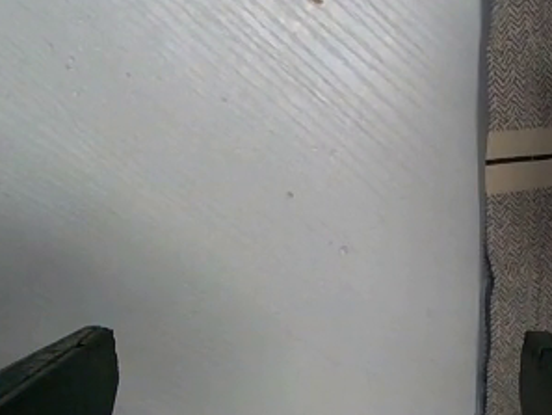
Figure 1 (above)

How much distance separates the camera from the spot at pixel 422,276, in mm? The camera is 328 millimetres from the spot at pixel 422,276.
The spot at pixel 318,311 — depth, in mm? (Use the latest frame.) Close to 320 millimetres.
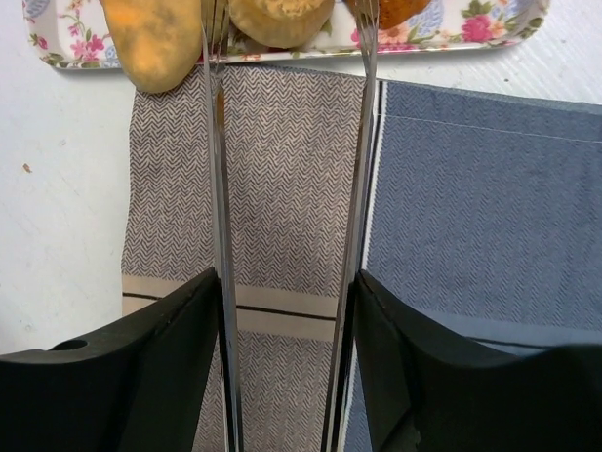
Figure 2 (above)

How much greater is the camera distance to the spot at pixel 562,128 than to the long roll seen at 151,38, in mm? Roughly 31 millimetres.
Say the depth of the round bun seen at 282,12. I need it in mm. The round bun seen at 282,12 sits about 190 millimetres away.
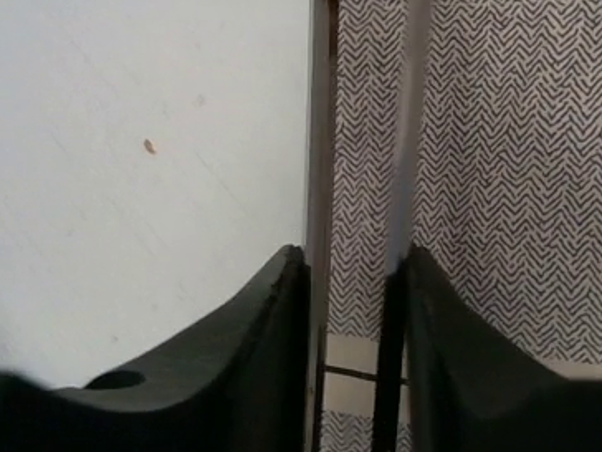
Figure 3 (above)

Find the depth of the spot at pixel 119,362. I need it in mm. The spot at pixel 119,362 sits about 275 millimetres away.
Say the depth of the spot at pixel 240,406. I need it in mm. The depth is 80 millimetres.
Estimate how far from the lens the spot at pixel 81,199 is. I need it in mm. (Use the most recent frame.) Depth: 274 millimetres.
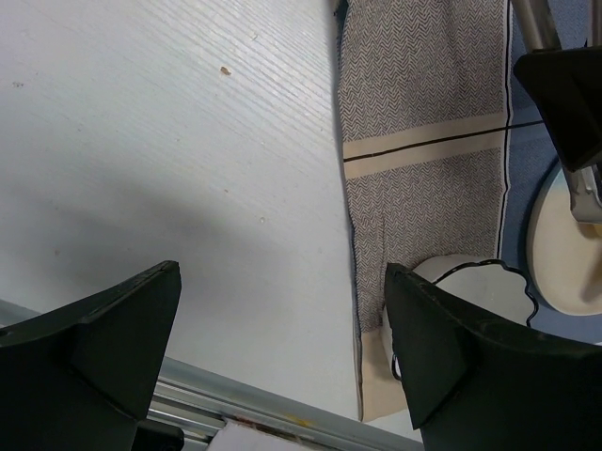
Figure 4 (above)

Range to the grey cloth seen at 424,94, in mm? It's 277 millimetres away.
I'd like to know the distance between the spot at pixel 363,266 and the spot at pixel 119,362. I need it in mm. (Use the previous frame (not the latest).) Roughly 117 millimetres in a straight line.
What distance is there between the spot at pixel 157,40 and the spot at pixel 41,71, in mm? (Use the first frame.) Straight line: 44 millimetres.
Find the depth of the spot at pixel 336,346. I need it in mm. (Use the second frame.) It's roughly 235 millimetres from the lens.
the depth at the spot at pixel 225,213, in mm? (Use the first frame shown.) It's about 304 millimetres away.
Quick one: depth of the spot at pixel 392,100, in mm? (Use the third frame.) Estimated at 203 millimetres.
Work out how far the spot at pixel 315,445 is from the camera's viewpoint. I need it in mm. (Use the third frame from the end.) It's 241 millimetres away.
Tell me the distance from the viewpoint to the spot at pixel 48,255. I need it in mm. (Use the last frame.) Close to 245 millimetres.
